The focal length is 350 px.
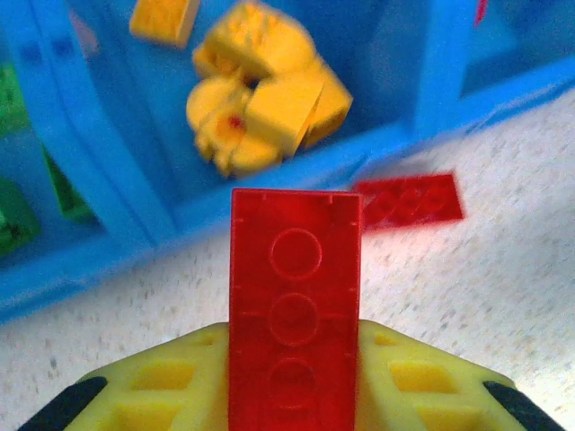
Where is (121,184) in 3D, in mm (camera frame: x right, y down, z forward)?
(-64, -12, 135)

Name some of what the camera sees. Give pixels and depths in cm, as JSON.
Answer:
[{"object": "long red lego", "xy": [295, 305], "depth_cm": 7.8}, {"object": "flat red lego", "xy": [409, 202], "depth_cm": 21.2}]

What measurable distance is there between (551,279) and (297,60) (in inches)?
8.46

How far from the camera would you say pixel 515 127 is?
0.25 metres

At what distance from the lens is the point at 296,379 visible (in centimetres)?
7.8

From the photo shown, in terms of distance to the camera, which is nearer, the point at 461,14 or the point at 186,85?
the point at 461,14

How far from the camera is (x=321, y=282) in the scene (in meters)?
0.08

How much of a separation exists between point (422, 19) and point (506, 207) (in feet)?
0.50

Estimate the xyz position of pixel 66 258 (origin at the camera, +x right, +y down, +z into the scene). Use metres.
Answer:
(-0.100, 0.020, 0.157)

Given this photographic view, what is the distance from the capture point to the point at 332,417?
3.07 inches

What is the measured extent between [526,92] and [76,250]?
0.819 ft

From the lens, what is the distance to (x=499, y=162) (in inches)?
9.67

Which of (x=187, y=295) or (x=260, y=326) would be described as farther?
(x=187, y=295)

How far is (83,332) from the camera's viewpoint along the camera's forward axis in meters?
0.20

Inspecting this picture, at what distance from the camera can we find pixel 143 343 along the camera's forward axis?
0.667 feet

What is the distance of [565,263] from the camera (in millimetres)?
231

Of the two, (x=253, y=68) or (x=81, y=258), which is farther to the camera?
(x=253, y=68)

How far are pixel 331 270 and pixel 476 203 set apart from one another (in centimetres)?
19.9
